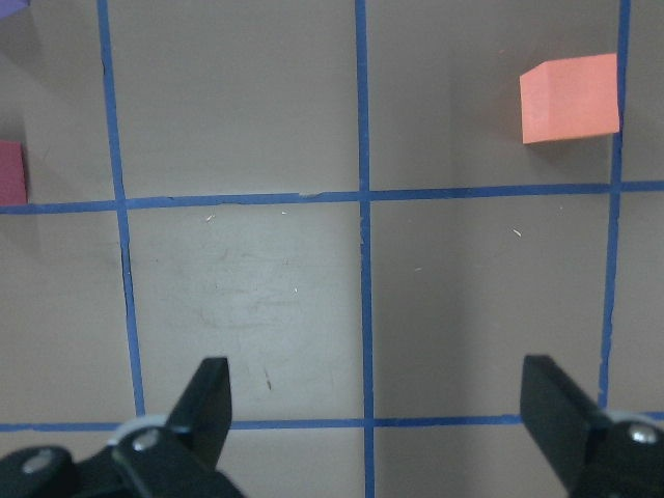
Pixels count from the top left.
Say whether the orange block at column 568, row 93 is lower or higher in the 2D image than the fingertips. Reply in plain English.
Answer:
In the 2D image, the orange block at column 568, row 93 appears higher than the fingertips.
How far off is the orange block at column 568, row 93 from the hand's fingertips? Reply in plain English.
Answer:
About 33.6cm straight-line.
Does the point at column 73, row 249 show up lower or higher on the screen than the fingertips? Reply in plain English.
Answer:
In the frame, the point at column 73, row 249 appears higher than the fingertips.
